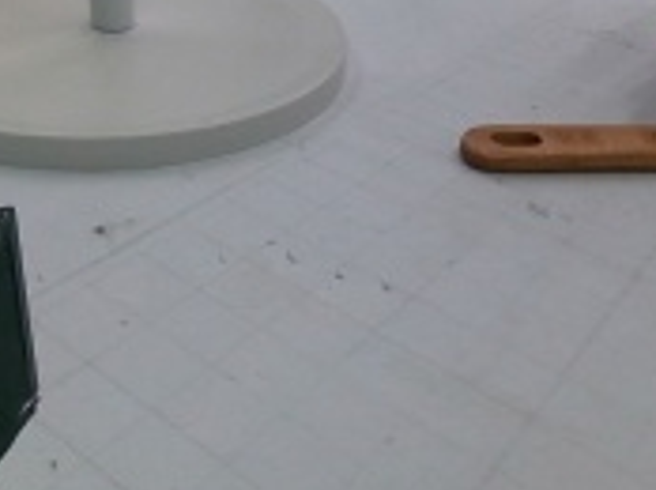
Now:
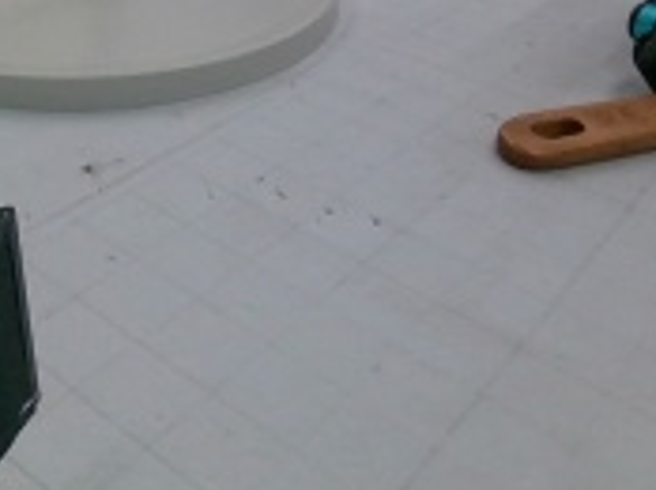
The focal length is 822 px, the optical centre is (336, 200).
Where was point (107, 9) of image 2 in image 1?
[118, 68]
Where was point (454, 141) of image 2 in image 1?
[462, 204]
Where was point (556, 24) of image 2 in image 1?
[558, 87]
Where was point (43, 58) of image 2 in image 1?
[56, 117]
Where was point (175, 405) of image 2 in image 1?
[190, 477]
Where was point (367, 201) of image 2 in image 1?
[377, 266]
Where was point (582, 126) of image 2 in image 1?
moved
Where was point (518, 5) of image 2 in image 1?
[520, 68]
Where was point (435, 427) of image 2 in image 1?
out of view
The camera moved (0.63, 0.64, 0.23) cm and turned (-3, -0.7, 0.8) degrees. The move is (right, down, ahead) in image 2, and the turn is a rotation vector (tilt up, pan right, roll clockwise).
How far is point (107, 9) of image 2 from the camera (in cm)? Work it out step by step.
Match in image 1: (118, 68)
Lens distortion: small
With the camera's turn undone = (118, 68) rotated by (3, 0.7, -0.8) degrees = (125, 27)
Disparity in x = 125 - 107 = 18 px
Pixels from centre = 125 - 336 = -211 px
Depth = (focal length * move right - pixels from centre * move ahead) / disparity = (822 * 0.63 - (-211) * 0.23) / 18 = (517.86 - (-48.53)) / 18 = 566.39 / 18 = 31.5 cm
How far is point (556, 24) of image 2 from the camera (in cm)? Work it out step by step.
Match in image 1: (558, 87)
Lens distortion: small
With the camera's turn undone = (558, 87) rotated by (3, 0.7, -0.8) degrees = (569, 39)
Disparity in y = 39 - 24 = 15 px
Pixels from centre = 39 - 200 = -161 px
Depth = (focal length * move down - pixels from centre * move ahead) / disparity = (822 * 0.64 - (-161) * 0.23) / 15 = (526.08 - (-37.03)) / 15 = 563.11 / 15 = 37.5 cm
